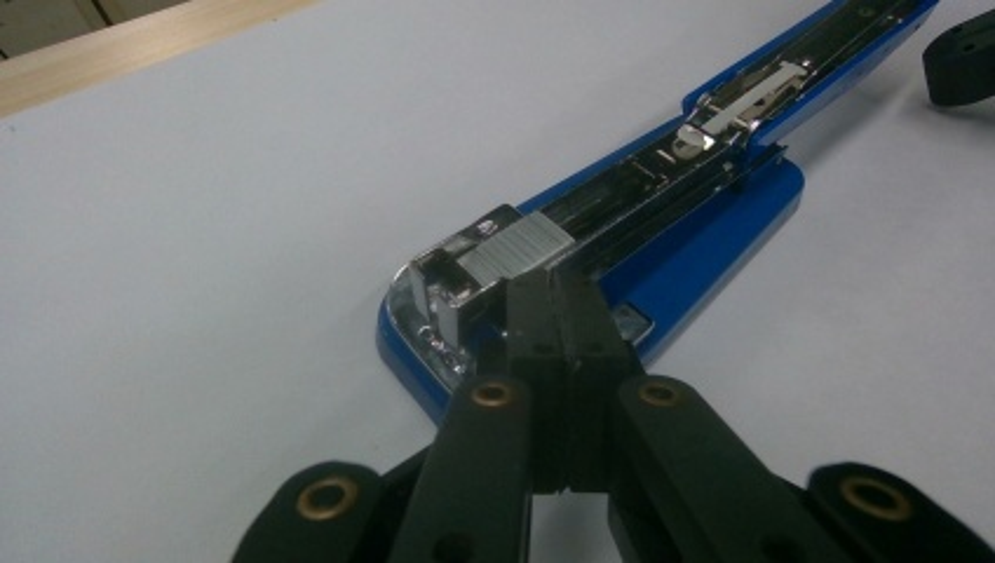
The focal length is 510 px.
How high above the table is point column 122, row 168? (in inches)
~0.0 inches
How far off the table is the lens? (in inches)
~4.6 inches
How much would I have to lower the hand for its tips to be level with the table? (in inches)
~0.8 inches
